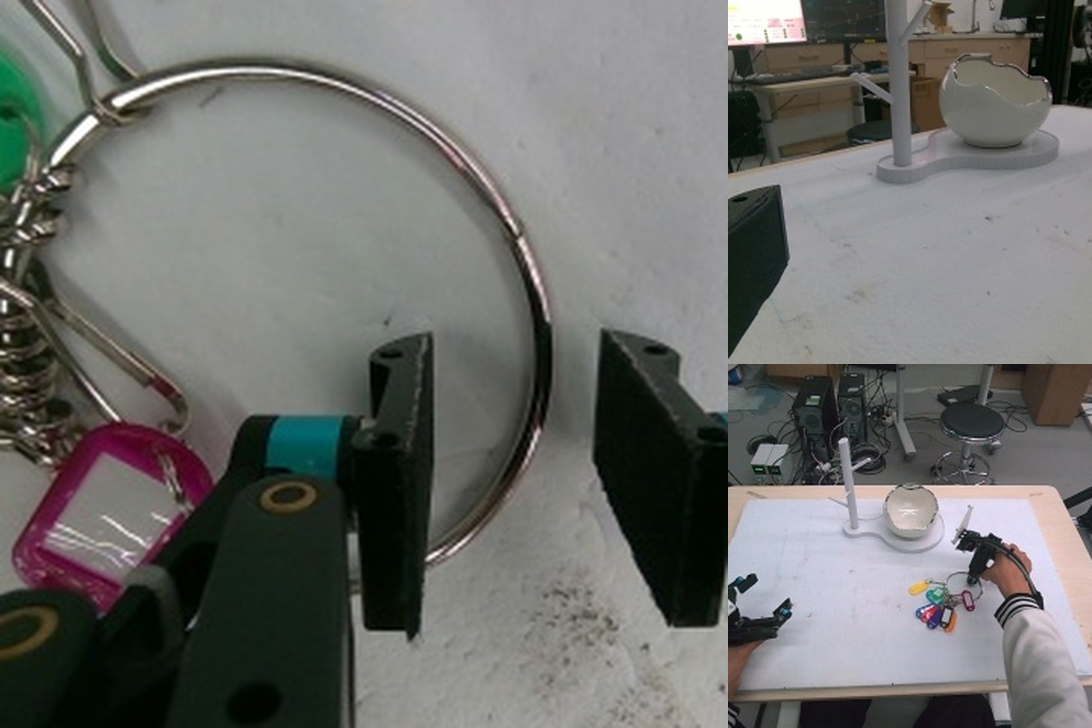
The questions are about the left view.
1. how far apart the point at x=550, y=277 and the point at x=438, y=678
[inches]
approx. 3.0 inches
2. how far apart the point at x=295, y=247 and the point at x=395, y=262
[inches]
approx. 0.6 inches
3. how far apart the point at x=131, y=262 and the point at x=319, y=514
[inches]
approx. 2.4 inches
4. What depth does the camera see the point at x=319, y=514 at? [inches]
approx. 2.5 inches
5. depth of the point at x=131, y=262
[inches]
approx. 4.2 inches
